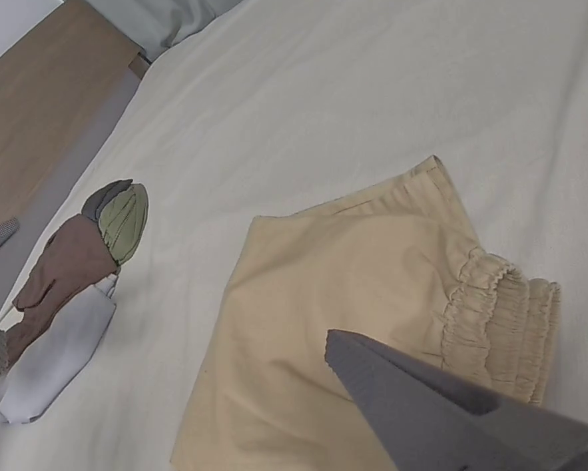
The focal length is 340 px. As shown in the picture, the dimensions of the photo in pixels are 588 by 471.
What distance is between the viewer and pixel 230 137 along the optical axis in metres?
0.546

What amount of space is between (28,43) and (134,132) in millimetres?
605

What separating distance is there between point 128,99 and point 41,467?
1.259 m

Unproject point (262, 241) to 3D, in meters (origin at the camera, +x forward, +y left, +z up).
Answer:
(0.345, 0.031, -0.006)

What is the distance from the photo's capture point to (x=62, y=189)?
93.7 centimetres

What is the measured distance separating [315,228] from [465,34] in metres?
0.292

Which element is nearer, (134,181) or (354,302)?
(354,302)

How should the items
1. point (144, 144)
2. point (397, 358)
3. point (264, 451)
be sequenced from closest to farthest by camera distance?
1. point (397, 358)
2. point (264, 451)
3. point (144, 144)

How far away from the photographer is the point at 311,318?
26.8cm

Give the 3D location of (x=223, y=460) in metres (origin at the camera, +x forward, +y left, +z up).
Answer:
(0.224, 0.037, -0.157)

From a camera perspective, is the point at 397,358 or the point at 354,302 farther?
the point at 354,302

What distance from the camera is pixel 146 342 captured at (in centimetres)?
39.4

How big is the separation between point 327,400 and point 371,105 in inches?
12.23

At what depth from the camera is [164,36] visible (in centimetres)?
116.9

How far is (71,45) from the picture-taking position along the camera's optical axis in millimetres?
984

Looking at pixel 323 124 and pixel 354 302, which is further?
pixel 323 124

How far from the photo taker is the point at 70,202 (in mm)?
829

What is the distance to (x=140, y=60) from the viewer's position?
4.118ft

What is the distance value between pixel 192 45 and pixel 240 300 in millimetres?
1081

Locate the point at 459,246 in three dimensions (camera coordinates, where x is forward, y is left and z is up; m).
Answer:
(0.219, -0.102, -0.009)

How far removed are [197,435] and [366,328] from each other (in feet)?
0.477

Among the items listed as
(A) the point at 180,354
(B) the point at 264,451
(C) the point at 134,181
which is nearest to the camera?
(B) the point at 264,451

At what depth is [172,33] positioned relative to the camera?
1172 millimetres
